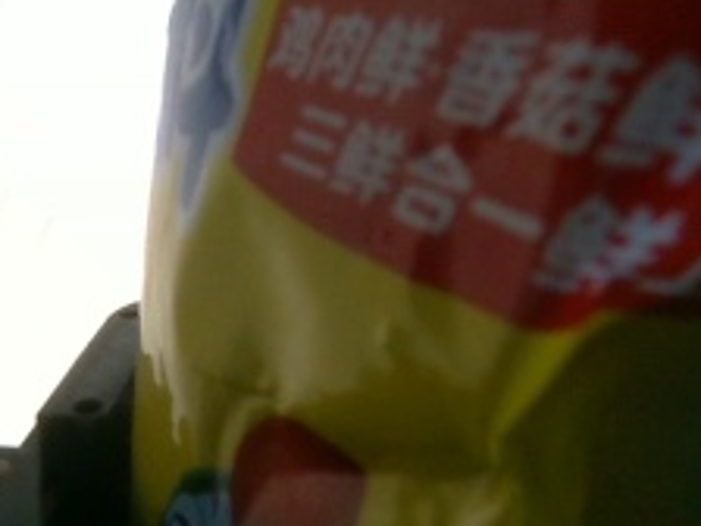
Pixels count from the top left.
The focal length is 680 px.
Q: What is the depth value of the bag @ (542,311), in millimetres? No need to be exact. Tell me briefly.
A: Around 52 millimeters.
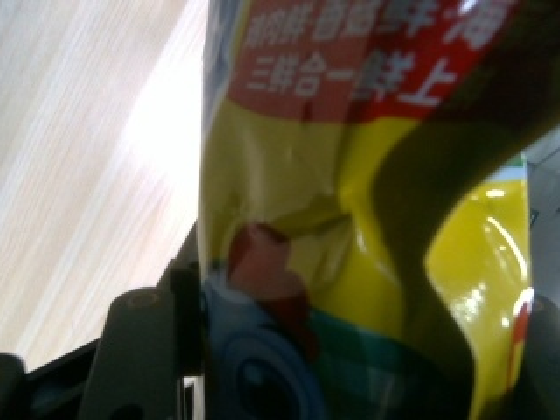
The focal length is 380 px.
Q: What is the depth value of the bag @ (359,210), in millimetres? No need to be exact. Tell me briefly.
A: Around 55 millimeters.
